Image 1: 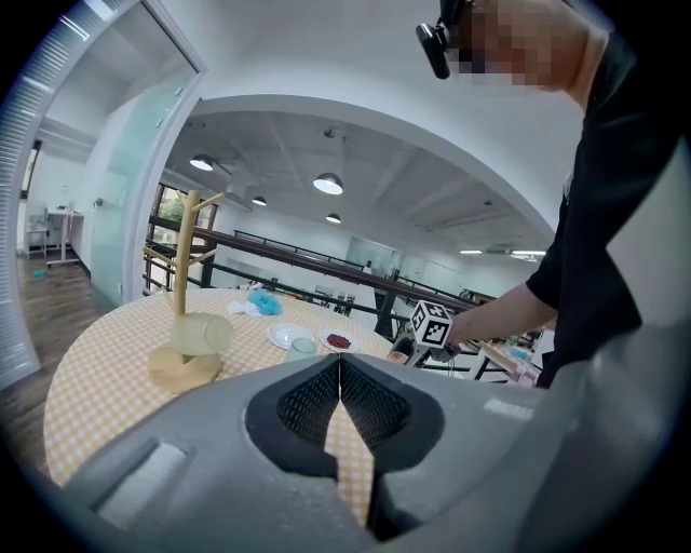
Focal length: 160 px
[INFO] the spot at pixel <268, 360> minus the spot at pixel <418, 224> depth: -18.6 feet
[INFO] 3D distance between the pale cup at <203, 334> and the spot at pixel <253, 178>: 18.0 feet
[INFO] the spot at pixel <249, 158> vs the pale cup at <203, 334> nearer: the pale cup at <203, 334>
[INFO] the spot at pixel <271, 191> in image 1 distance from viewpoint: 18.9 feet
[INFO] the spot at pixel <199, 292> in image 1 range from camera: 1.8 feet
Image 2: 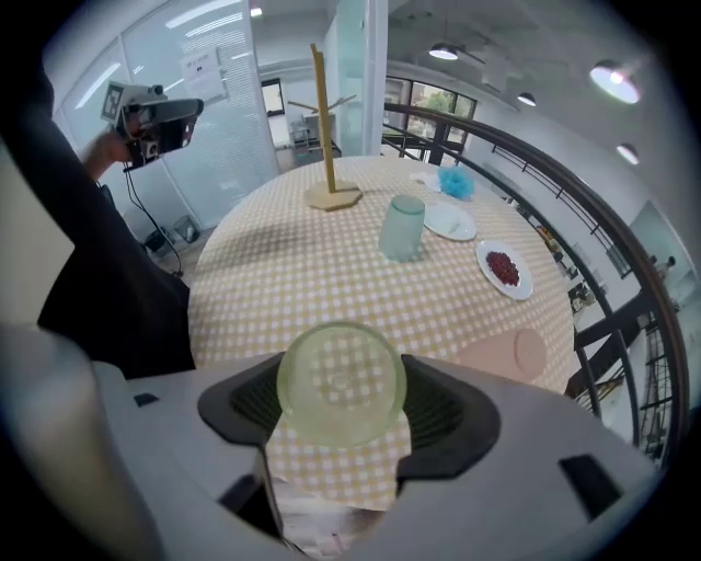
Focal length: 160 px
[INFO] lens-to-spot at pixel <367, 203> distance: 1.3 feet
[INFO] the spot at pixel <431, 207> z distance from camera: 1.3 feet
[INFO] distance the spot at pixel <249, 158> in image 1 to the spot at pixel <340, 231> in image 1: 13.4 feet
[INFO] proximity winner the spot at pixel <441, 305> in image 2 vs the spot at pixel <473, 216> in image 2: the spot at pixel <441, 305> in image 2
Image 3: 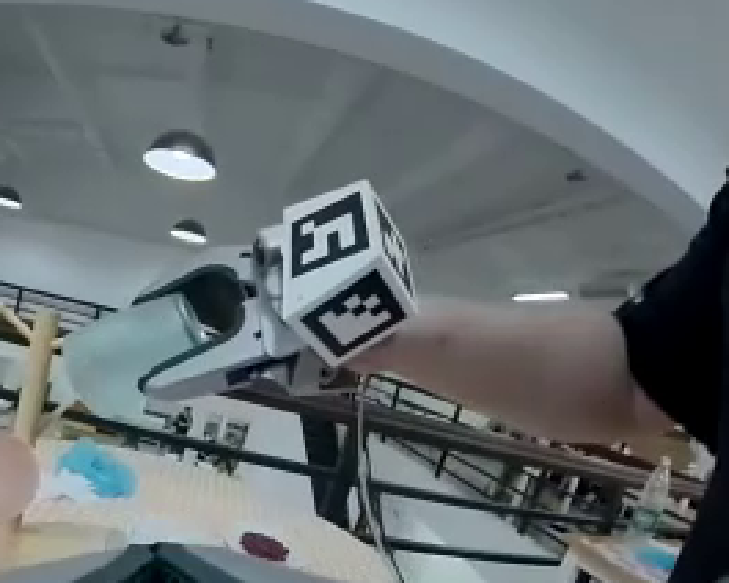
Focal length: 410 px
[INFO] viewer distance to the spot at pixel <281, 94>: 13.9 feet
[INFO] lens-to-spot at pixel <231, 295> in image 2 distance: 0.9 feet
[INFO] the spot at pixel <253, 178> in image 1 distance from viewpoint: 13.6 feet
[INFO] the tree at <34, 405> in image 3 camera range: 0.8 feet
